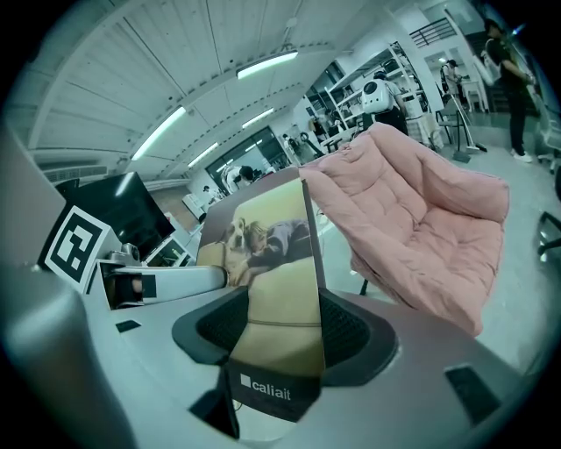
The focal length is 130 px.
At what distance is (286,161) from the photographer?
525.0cm

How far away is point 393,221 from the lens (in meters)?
0.46

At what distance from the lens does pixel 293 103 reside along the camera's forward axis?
4250 millimetres

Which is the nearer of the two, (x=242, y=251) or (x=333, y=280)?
(x=242, y=251)

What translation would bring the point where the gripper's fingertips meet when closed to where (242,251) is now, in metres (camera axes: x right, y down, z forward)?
(-0.028, -0.029, 0.007)

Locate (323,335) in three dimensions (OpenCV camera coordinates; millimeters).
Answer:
(27, 73, 71)

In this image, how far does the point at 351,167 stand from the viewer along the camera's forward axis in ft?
1.59

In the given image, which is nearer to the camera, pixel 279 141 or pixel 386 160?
pixel 386 160

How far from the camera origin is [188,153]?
340.0cm

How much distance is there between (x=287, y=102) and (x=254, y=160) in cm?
259.4

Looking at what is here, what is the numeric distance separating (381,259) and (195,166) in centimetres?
587.3

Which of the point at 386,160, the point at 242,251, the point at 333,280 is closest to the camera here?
the point at 242,251

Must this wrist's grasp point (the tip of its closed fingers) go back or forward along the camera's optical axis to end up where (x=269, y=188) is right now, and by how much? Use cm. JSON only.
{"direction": "forward", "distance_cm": 2.0}

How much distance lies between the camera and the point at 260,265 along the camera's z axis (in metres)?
0.10

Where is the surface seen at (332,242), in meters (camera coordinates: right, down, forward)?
(0.509, 0.183, 1.286)

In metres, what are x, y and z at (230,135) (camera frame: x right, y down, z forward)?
(-1.877, -3.270, 4.201)

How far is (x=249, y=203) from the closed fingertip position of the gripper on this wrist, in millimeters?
80

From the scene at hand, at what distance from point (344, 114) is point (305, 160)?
2193 mm

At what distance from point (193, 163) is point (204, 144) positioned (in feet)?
2.54

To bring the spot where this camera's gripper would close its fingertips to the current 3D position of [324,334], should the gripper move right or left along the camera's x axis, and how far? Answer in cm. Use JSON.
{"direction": "right", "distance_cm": 3.5}

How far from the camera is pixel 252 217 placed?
0.398ft

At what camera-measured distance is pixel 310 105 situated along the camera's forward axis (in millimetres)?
4384

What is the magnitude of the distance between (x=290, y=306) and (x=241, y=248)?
6.3 cm

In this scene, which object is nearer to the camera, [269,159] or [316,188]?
[316,188]

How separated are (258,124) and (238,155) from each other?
57.96 inches

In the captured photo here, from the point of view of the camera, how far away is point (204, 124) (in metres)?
2.67

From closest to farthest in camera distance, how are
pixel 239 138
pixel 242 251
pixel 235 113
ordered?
pixel 242 251 < pixel 235 113 < pixel 239 138
